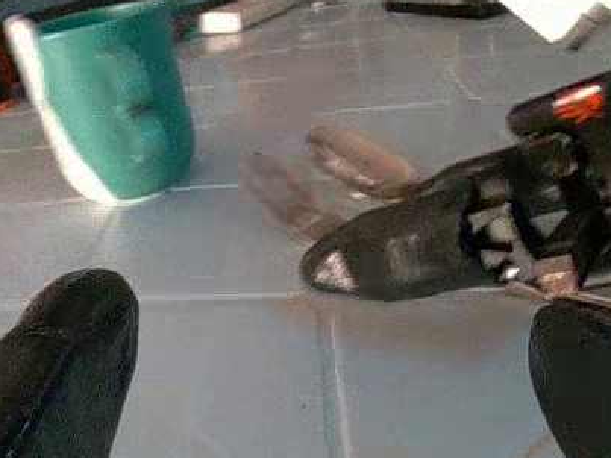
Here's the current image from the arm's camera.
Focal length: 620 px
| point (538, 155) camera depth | 6.8 in |
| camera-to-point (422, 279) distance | 7.0 in |
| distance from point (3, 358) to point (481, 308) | 6.4 in |
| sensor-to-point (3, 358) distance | 2.7 in |
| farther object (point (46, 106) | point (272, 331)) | point (46, 106) |
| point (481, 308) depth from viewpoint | 8.0 in |
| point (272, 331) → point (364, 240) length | 1.9 in |
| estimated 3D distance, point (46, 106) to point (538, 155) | 9.3 in |
